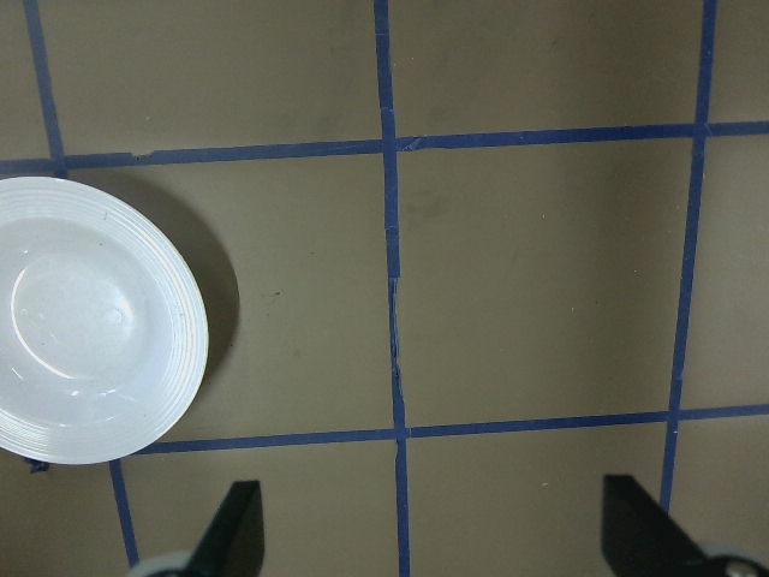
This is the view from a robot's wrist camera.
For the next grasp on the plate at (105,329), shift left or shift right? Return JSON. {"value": "left"}
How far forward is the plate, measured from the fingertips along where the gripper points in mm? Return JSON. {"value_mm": 277}
